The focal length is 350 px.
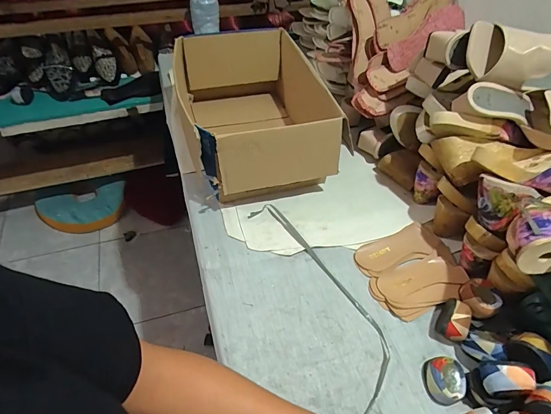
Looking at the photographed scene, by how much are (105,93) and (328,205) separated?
0.806 metres

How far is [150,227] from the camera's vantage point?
1.528 m

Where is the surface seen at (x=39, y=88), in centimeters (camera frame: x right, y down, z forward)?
(-71.7, -36.0, 104.9)

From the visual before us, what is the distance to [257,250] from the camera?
2.104 ft

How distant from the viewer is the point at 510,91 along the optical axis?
1.841 feet

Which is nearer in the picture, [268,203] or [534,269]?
[534,269]

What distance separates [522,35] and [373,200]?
36.3 cm

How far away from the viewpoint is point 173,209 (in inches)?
60.40

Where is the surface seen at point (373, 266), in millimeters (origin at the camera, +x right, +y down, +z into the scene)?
(179, 108, 634)

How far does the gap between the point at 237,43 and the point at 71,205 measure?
3.681ft

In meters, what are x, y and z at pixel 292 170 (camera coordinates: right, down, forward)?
(0.033, -0.070, 0.655)

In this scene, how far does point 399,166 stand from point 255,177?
1.053 ft

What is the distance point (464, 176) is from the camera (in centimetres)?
60.0

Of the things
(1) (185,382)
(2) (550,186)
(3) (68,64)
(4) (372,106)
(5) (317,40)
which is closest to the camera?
(1) (185,382)

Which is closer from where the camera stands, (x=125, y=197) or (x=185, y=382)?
(x=185, y=382)

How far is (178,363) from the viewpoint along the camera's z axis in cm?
31.0

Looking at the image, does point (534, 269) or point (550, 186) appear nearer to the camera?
point (534, 269)

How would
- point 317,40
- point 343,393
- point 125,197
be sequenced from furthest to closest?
point 125,197 → point 317,40 → point 343,393

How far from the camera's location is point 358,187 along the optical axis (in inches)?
29.72

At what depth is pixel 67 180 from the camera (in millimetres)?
1382

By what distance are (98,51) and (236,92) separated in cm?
52.0

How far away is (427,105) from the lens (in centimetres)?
62.9

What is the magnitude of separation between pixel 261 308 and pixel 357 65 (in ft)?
1.822
